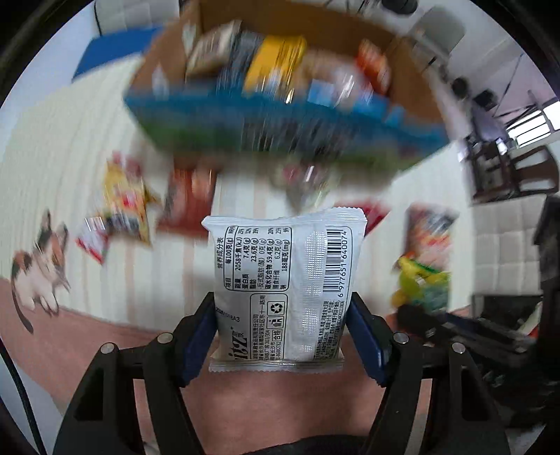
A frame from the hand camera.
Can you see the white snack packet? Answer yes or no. yes
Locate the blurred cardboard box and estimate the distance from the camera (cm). (280, 119), 20.2cm
